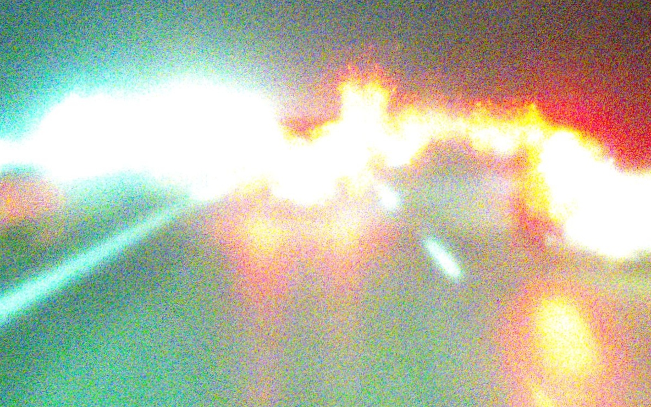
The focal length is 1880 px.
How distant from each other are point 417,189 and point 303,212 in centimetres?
178

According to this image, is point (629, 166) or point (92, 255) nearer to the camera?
point (629, 166)

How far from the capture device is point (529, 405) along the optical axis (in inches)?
405

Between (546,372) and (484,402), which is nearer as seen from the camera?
(484,402)

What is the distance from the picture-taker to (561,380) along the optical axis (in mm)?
11383

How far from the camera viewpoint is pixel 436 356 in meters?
12.1

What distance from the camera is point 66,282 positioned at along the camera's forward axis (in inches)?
706

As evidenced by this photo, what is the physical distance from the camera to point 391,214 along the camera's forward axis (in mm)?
29122

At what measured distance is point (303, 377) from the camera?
11.3 meters

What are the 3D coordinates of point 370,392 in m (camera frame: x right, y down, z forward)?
(0.26, 1.08, 10.82)

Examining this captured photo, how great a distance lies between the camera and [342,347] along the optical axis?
1303 cm

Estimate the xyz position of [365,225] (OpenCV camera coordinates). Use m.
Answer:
(0.62, 0.33, 29.23)

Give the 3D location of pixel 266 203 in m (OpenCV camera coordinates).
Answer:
(-0.91, 0.00, 29.16)

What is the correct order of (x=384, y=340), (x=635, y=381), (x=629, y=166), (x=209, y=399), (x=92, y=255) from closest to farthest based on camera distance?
(x=209, y=399)
(x=635, y=381)
(x=384, y=340)
(x=629, y=166)
(x=92, y=255)

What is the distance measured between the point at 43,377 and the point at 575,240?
808 centimetres

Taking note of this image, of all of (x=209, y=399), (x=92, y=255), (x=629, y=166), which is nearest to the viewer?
(x=209, y=399)

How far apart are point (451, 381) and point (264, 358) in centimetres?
166

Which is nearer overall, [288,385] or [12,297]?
[288,385]

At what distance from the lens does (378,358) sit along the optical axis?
11.9 m

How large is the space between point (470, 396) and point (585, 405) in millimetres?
636

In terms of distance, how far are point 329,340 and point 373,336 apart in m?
0.36

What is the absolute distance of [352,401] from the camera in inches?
405

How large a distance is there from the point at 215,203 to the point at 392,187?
2744 mm
